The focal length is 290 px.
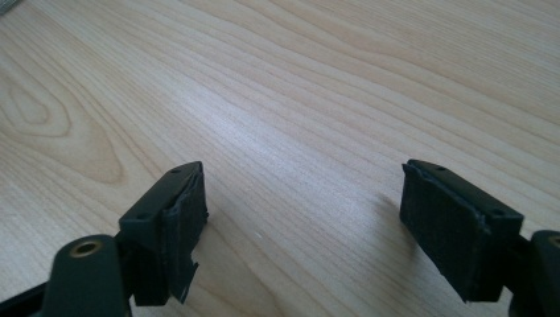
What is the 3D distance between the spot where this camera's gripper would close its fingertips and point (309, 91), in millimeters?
46

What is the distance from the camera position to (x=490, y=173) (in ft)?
0.379

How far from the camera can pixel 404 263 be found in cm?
9.9

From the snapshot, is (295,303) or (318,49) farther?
(318,49)

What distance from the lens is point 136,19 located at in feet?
0.541

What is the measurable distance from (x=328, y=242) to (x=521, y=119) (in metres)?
0.107

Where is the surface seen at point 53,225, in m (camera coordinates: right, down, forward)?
(-0.083, 0.025, 0.105)

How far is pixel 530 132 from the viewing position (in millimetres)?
125

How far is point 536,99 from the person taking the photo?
0.441 feet

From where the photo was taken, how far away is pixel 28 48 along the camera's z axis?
0.499 ft

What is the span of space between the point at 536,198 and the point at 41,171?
19.7 centimetres

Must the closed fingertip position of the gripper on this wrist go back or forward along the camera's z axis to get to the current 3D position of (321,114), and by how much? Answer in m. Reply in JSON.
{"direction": "forward", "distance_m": 0.018}

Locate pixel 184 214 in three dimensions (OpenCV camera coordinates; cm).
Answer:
(-2.4, 1.4, 7.1)

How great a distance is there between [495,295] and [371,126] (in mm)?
78

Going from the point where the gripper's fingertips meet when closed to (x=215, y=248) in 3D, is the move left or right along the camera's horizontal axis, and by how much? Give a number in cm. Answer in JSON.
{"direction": "left", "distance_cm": 3.1}

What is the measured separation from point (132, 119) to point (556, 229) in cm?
17.5

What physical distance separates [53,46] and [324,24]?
0.148 meters

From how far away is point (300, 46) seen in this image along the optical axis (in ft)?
0.501

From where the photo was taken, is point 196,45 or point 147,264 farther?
point 196,45

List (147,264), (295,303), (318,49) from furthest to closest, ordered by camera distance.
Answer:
(318,49) → (295,303) → (147,264)

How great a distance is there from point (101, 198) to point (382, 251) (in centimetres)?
10.7

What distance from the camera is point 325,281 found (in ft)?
0.315

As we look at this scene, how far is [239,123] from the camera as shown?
12.8cm

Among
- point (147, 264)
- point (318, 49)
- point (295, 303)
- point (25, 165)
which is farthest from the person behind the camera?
point (318, 49)

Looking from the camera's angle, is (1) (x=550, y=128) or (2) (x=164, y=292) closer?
(2) (x=164, y=292)

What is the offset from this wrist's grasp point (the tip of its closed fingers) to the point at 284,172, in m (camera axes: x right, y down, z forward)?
(-0.007, -0.001, 0.004)

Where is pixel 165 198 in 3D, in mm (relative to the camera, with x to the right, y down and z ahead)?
(-27, 10, 68)
